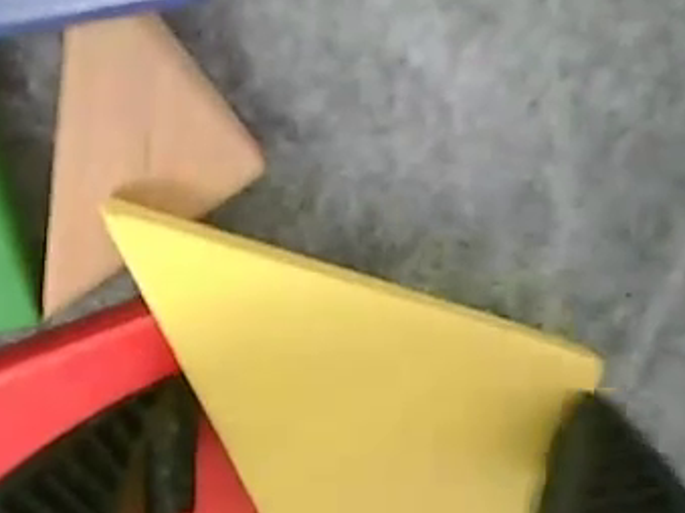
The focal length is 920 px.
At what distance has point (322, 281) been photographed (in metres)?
0.10

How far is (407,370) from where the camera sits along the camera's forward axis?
0.364 ft

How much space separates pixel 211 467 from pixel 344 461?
0.75 inches

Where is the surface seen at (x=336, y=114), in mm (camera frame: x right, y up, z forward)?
(-1, 18, 114)

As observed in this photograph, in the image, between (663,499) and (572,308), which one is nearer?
(663,499)

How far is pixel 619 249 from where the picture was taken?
12.7cm

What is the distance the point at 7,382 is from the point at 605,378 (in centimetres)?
8.2

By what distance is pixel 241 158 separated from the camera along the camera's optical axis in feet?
0.35

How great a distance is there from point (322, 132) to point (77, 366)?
4.3 centimetres

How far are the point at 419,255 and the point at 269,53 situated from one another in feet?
0.11

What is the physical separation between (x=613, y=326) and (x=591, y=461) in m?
0.03

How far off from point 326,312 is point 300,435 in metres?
0.02

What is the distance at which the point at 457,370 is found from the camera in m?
0.11

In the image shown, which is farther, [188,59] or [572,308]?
[572,308]

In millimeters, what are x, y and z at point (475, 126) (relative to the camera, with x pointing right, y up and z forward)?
(16, 16, 117)

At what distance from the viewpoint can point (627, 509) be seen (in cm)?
10.3

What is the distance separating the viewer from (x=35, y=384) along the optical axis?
0.12 metres

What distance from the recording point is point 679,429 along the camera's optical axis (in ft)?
0.46

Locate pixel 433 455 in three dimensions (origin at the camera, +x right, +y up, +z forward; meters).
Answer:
(0.011, -0.025, 0.116)

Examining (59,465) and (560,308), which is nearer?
(59,465)

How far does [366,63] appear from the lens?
11.2 cm
